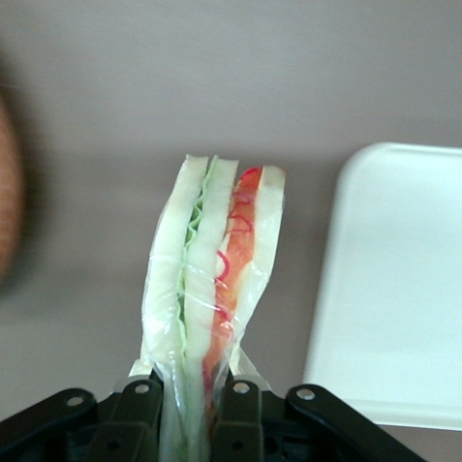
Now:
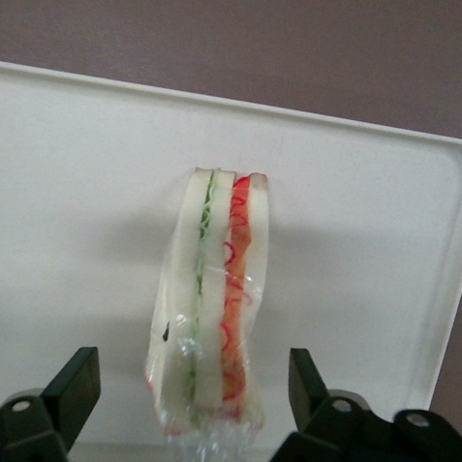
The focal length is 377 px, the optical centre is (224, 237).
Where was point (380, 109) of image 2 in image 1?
out of view
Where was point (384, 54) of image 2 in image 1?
out of view
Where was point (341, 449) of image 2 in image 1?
on the gripper
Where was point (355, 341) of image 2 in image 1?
out of view
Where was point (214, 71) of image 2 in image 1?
out of view
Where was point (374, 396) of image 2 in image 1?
out of view
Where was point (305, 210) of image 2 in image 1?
out of view
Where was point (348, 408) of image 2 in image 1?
on the gripper
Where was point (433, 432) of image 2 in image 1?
on the gripper
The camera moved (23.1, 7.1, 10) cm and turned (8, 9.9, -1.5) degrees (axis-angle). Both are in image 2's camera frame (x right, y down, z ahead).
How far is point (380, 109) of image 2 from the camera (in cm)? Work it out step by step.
Match in image 1: out of view, so can't triangulate
Depth by eye ≈ 24.6 cm
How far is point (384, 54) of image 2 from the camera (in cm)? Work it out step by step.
Match in image 1: out of view, so can't triangulate
Depth by eye ≈ 23.9 cm
